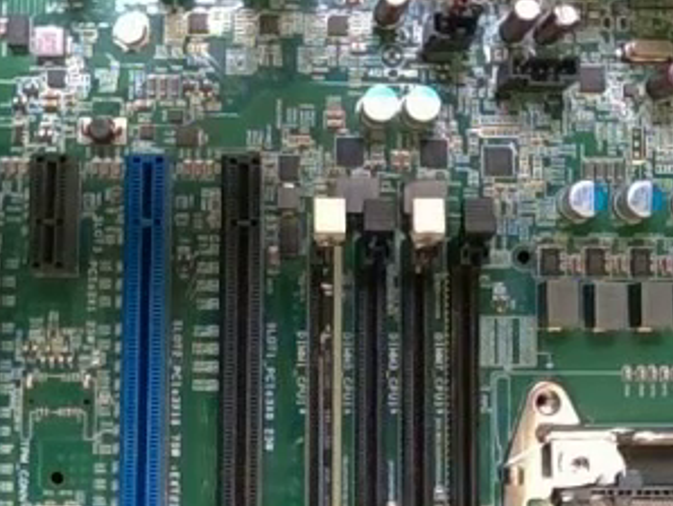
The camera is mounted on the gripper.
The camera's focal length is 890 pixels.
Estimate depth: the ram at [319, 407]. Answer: Somewhere near 19.5 cm.
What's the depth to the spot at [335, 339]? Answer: Around 19.4 cm.
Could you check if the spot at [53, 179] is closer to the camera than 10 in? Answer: yes
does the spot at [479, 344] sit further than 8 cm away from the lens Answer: yes
